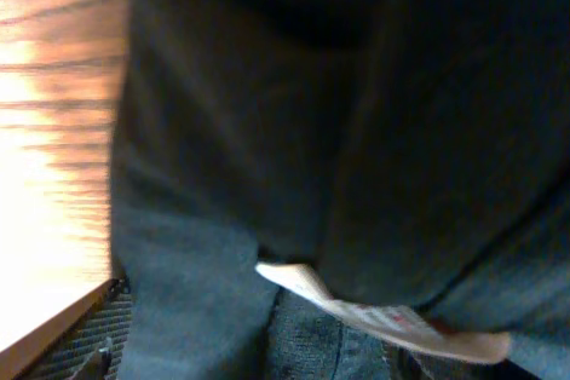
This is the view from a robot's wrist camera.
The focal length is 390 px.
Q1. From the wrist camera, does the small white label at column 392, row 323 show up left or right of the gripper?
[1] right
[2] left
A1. 1

